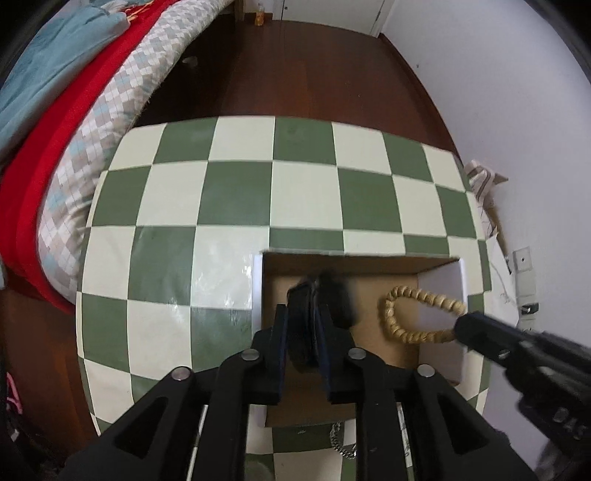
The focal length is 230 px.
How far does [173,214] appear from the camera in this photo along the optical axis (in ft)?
0.698

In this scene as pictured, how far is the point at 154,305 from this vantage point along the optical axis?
0.617 ft

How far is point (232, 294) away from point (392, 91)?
1.411 meters

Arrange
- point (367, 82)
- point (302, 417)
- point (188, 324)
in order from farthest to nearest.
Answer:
point (367, 82)
point (188, 324)
point (302, 417)

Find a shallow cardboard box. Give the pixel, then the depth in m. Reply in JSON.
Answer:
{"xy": [440, 265], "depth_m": 0.191}

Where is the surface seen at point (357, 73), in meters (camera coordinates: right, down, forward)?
(0.354, -1.039, 0.998)

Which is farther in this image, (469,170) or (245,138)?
(469,170)

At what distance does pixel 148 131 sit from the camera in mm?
233

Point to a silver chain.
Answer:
(342, 444)

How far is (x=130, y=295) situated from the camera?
0.607 feet

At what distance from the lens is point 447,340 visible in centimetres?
12.9

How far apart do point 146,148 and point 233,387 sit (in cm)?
29.9

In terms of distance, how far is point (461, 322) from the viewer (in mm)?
101

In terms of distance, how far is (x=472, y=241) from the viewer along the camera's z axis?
10.37 inches

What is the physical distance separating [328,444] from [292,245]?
0.725ft

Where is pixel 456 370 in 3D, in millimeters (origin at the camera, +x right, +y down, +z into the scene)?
(147, 110, 149)

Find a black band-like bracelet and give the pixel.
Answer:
(332, 296)

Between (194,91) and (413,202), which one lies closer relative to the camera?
(413,202)

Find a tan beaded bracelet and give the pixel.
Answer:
[414, 315]

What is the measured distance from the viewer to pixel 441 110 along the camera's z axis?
88.5cm

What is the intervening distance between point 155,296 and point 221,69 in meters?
1.234
